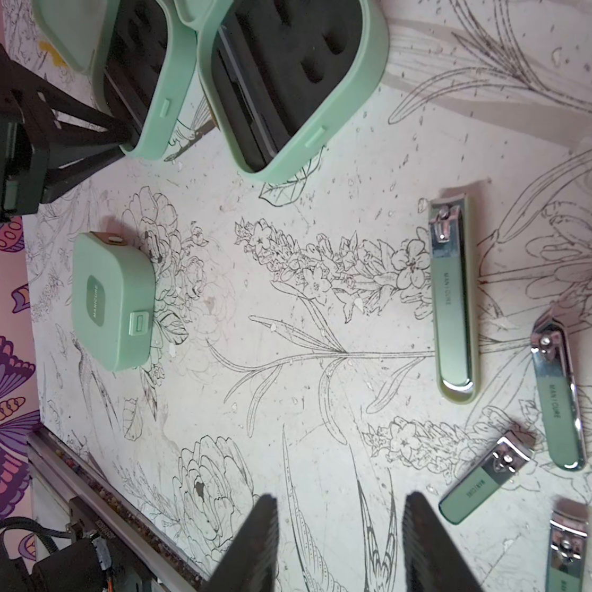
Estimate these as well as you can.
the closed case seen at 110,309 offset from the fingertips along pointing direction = 22.0 cm
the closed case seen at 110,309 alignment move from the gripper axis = left 20.6 cm; down 5.2 cm
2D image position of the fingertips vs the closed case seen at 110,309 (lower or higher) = lower
